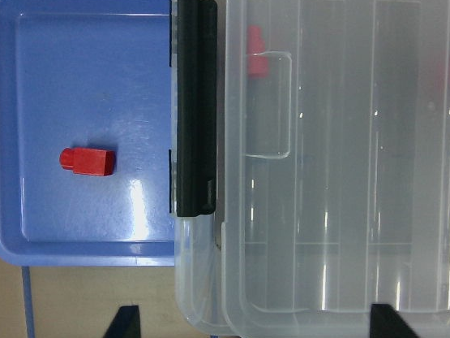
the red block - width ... 0.03 metres.
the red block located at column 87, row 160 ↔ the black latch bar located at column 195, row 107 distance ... 0.21 metres.
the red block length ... 0.06 metres.
